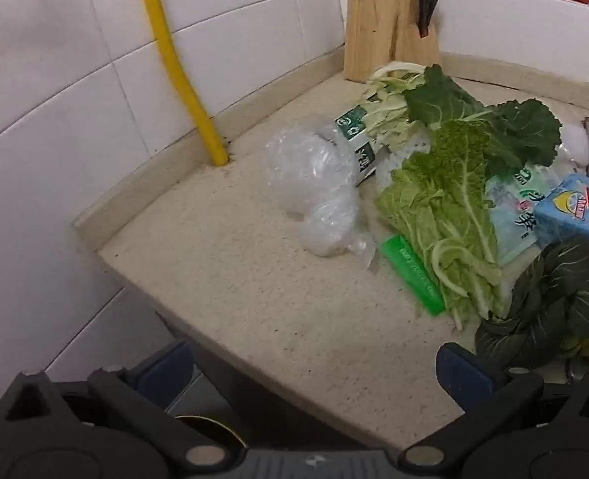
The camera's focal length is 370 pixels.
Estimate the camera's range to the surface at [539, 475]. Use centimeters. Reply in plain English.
It's 4.3 cm away.
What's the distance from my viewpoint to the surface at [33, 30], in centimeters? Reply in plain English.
It's 25.0 cm away.
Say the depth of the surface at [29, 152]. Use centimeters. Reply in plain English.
Around 29.4 cm.
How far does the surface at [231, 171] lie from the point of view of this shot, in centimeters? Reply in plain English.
Somewhere near 43.3 cm.
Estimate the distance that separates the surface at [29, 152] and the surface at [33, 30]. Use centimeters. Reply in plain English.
They're about 12.2 cm apart.
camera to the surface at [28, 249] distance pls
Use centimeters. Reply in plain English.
32.0 cm.
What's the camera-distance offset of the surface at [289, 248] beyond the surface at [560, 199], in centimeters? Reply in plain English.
8.4 cm.
